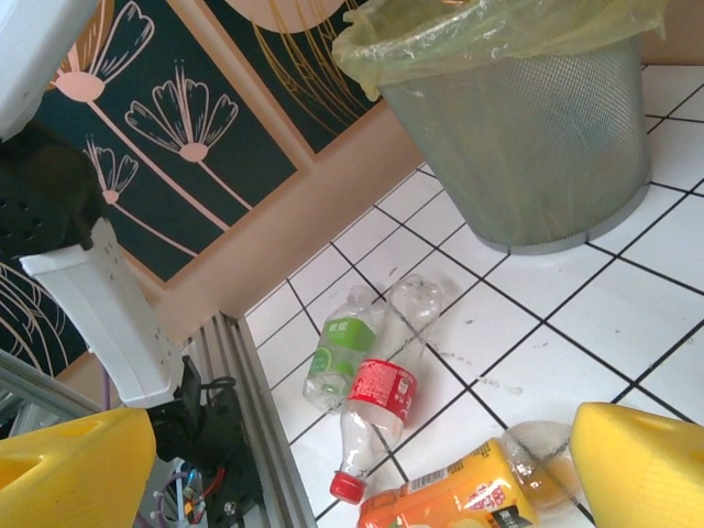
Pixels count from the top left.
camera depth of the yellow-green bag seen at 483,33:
309mm
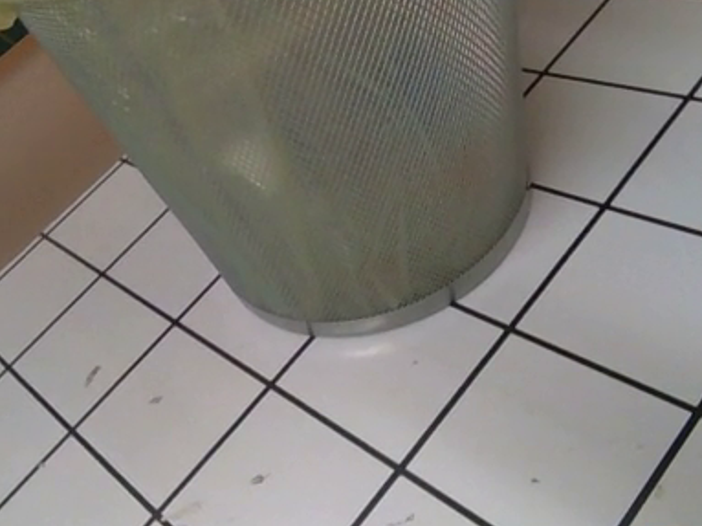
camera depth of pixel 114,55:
295mm
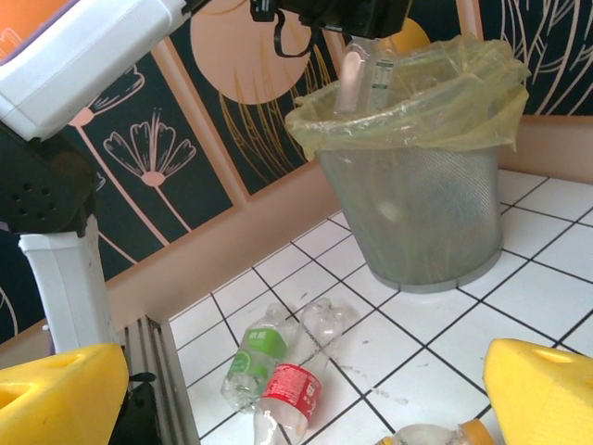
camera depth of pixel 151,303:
784mm
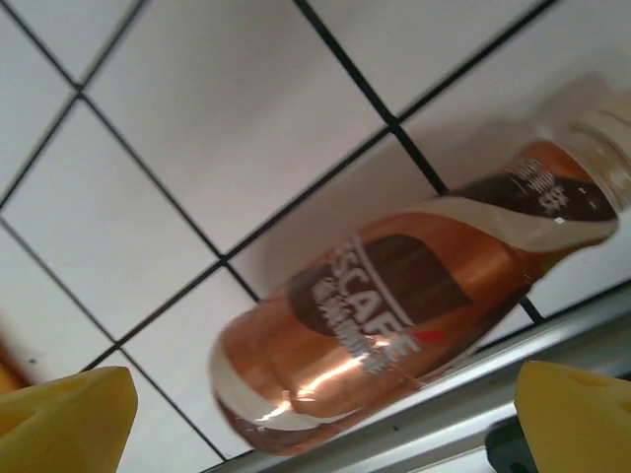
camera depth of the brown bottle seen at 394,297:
113mm
